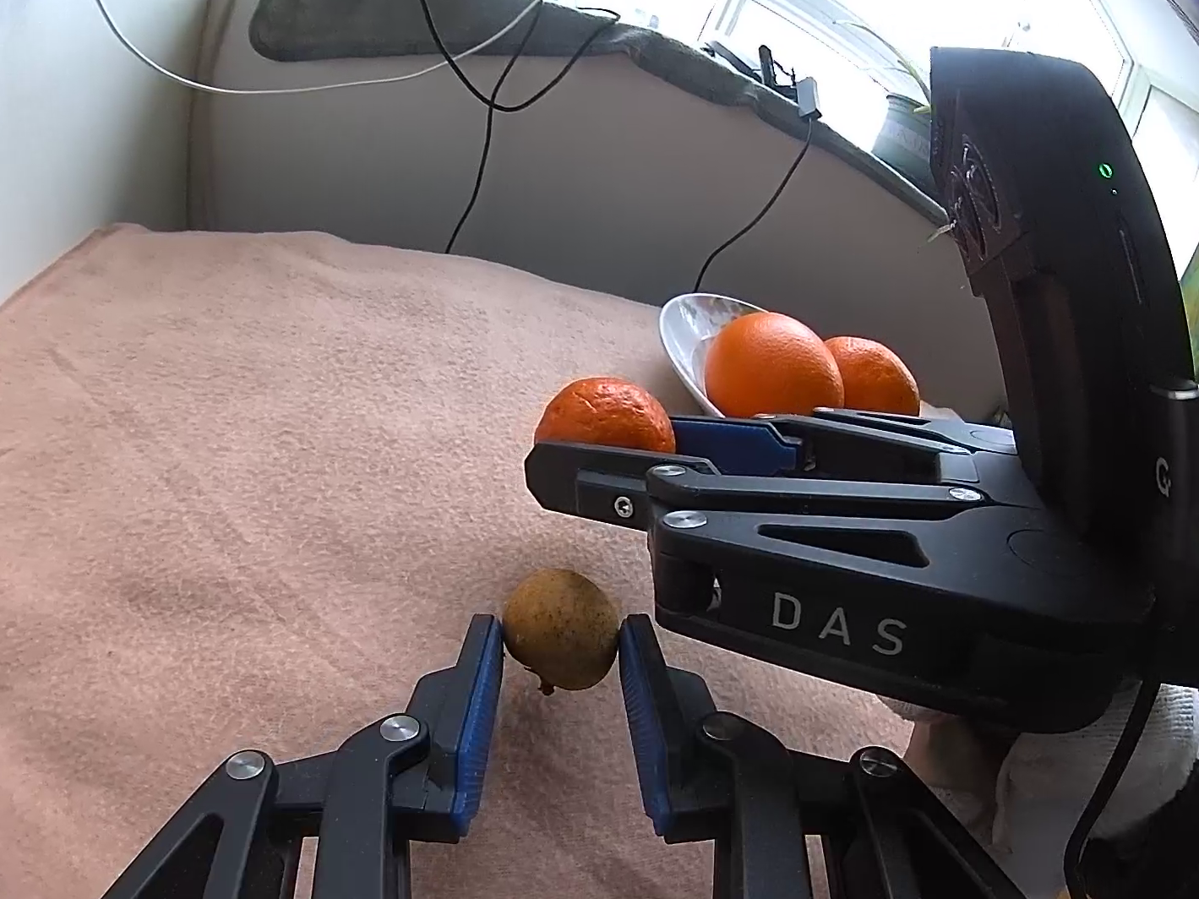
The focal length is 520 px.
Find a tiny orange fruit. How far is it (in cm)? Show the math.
Location: (596, 408)
Endpoints: (545, 408), (669, 417)
Apparent span = sqrt((669 - 545)^2 + (417 - 408)^2) = 124 px
Actual span ≈ 3.5 cm
Depth = focal length * actual span / apparent span = 520 * 3.5 / 124 = 14.7 cm
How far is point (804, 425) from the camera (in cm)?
14.1
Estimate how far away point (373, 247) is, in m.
0.273
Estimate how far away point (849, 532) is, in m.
0.068
